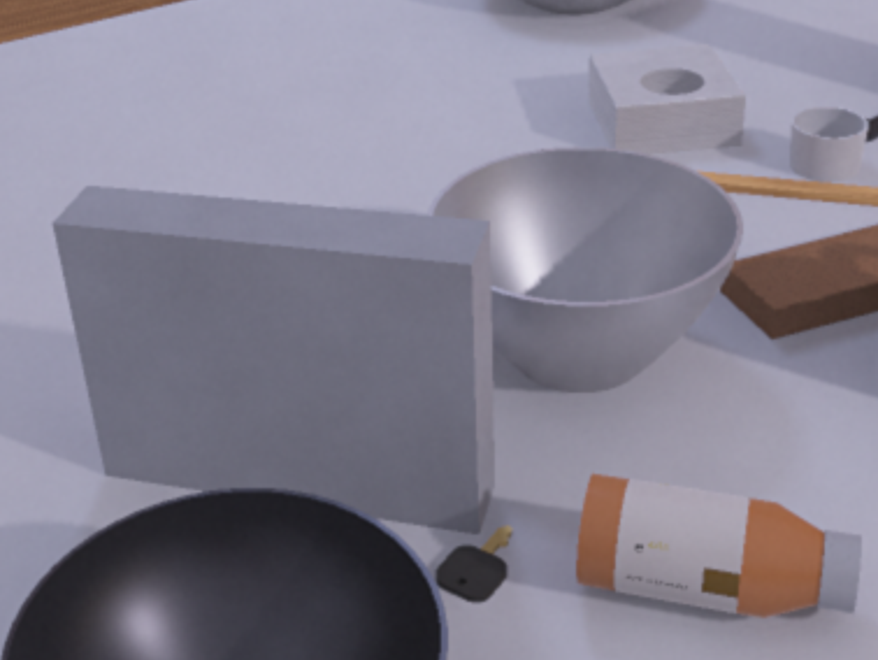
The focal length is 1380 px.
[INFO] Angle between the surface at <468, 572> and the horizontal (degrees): 2°
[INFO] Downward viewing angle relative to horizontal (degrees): 35°
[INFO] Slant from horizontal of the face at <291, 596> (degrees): 50°
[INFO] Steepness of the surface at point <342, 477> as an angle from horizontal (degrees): 90°
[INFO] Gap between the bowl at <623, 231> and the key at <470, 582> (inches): 3.3 inches
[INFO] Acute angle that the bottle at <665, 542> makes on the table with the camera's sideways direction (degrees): 15°
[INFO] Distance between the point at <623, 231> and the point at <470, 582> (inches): 9.2 inches
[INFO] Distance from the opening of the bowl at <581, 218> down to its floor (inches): 3.0 inches
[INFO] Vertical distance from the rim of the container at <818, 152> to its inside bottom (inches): 1.1 inches
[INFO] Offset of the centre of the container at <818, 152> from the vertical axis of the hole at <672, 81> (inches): 4.0 inches
